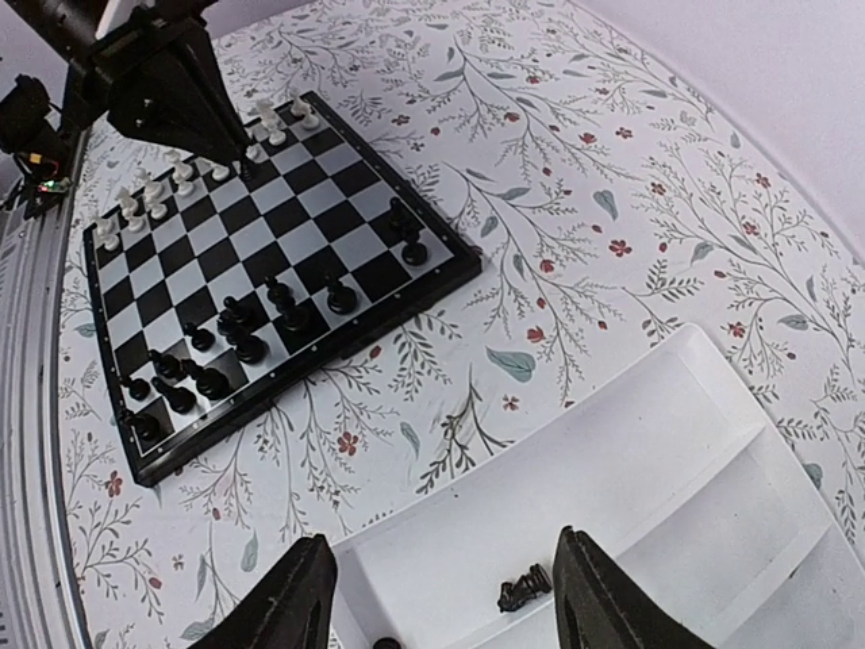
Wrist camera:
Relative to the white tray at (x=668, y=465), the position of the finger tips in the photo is lower.
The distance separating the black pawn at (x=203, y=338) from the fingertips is 0.256 meters.
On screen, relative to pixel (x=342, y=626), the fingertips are higher.
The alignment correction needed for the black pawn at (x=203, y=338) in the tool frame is 0.159 meters left and 0.047 meters down.
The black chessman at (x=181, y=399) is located 0.240 meters from the end effector's fingertips.
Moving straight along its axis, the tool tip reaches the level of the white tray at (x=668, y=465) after 0.122 meters.
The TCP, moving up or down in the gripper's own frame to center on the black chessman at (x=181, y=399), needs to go 0.072 meters down.
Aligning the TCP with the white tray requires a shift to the right.
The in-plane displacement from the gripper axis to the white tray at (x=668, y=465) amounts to 0.141 meters right and 0.096 meters down.
